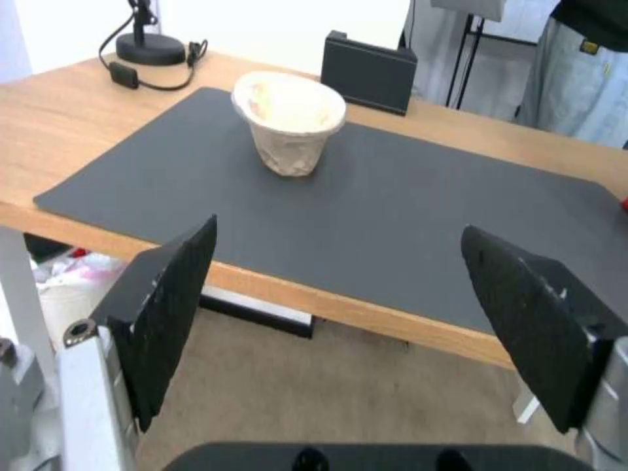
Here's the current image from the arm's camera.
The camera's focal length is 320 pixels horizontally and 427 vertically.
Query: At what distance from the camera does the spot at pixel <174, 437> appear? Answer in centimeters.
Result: roughly 111.1 cm
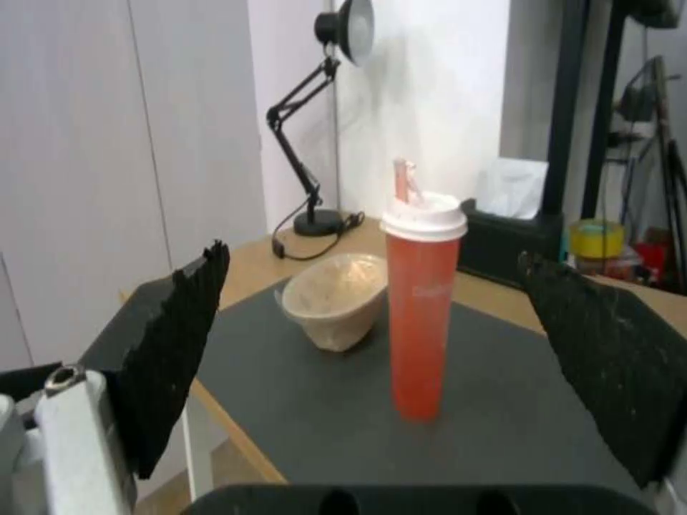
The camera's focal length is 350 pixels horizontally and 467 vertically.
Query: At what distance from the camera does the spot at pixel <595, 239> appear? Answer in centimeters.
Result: roughly 94.4 cm
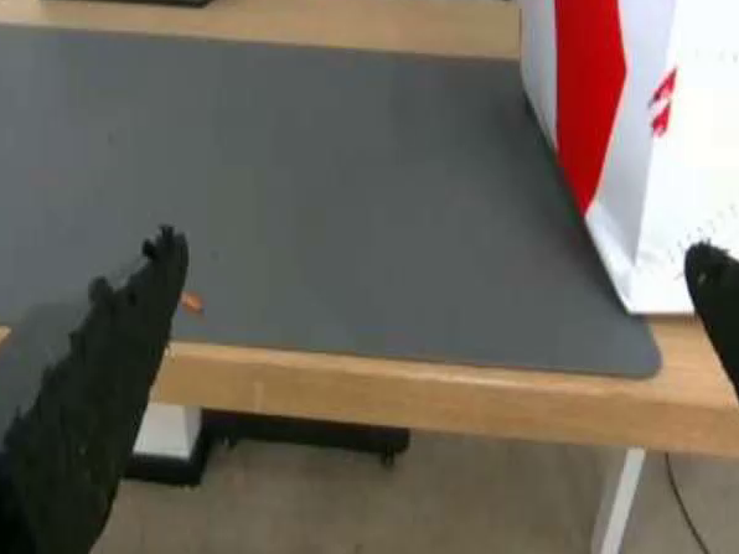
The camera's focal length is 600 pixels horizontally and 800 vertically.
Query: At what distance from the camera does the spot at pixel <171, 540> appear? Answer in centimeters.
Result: roughly 133.6 cm
